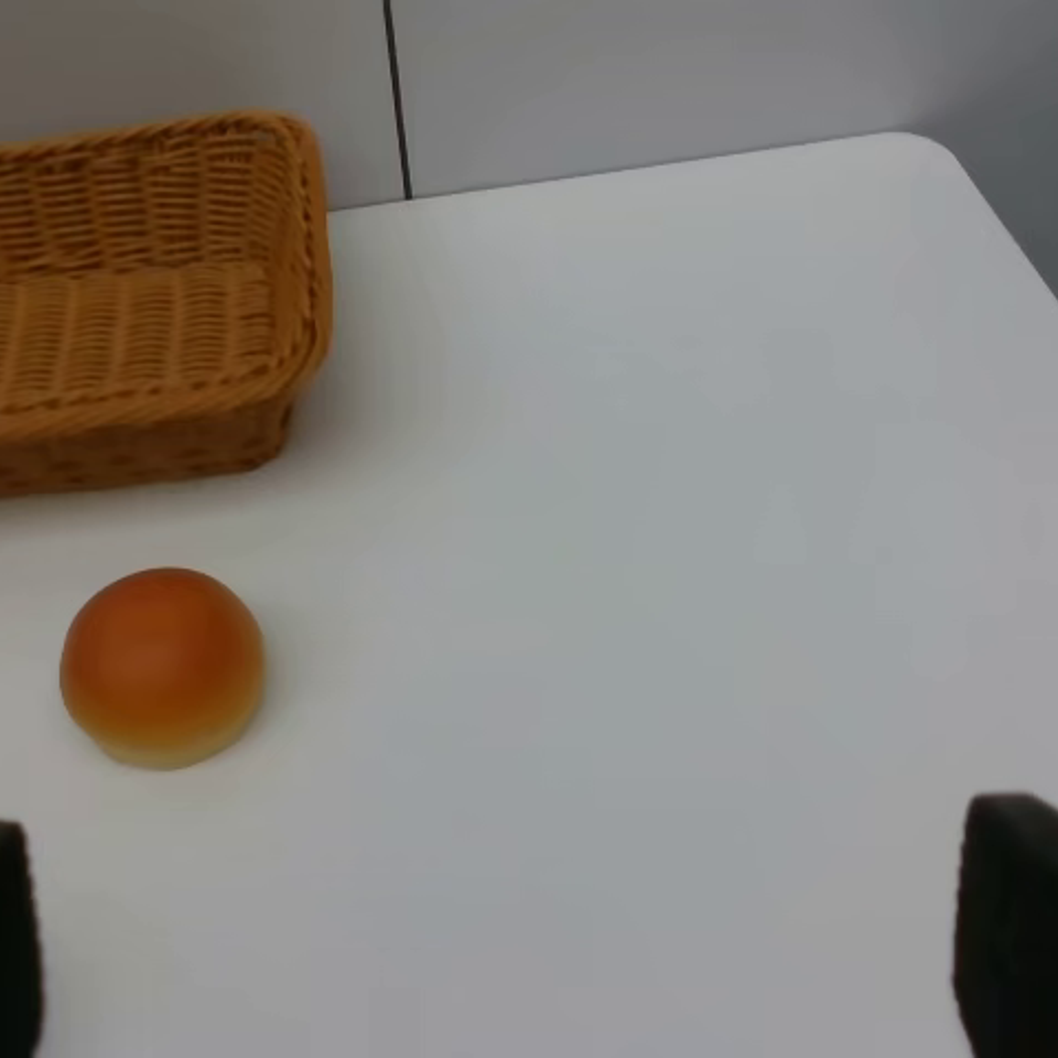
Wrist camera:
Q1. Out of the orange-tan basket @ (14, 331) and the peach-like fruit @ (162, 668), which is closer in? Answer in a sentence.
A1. In this photo, of the orange-tan basket @ (14, 331) and the peach-like fruit @ (162, 668), the one closer to the camera is the peach-like fruit.

